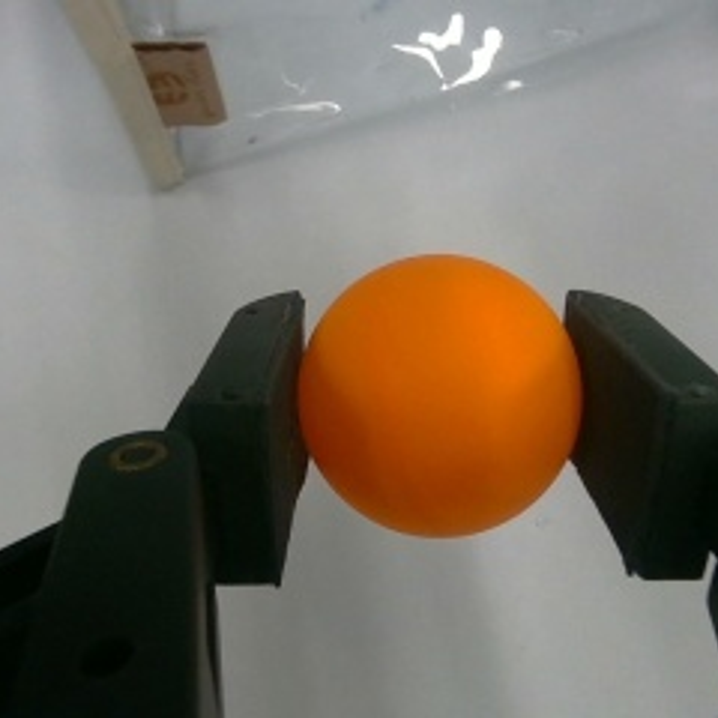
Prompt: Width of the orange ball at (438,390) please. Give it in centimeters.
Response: 3.9 centimeters

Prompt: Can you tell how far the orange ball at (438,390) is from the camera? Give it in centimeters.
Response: 8.3 centimeters

